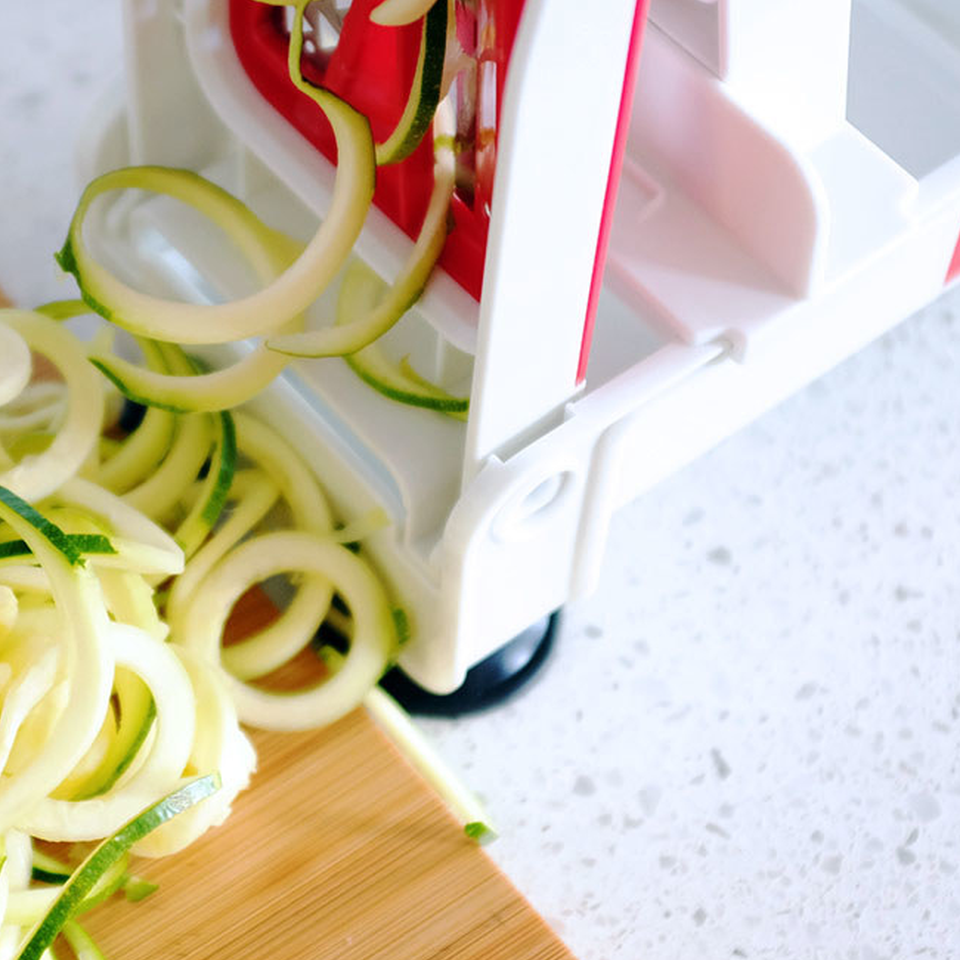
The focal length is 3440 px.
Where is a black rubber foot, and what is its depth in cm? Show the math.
Pixel: (482, 677)
Edges: (403, 709), (553, 647)
Size in the image = sqrt((553 - 403)^2 + (709 - 647)^2) = 162 px
Actual size: about 3.0 cm
Depth = focal length * actual size / size in the image = 3440 * 3.0 / 162 = 63.7 cm
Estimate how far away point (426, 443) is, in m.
0.578
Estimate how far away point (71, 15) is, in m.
0.750
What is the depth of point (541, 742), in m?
0.630
